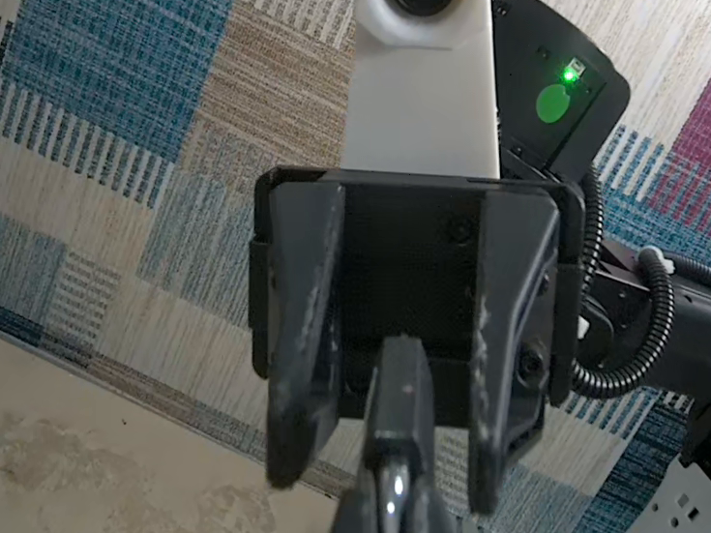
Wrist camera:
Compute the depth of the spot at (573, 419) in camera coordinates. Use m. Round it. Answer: 0.80 m
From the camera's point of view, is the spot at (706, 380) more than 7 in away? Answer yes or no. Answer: yes
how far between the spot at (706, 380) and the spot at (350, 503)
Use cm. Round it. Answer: 33 cm
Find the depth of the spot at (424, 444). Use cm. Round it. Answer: 10 cm
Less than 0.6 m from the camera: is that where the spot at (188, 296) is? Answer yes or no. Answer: no
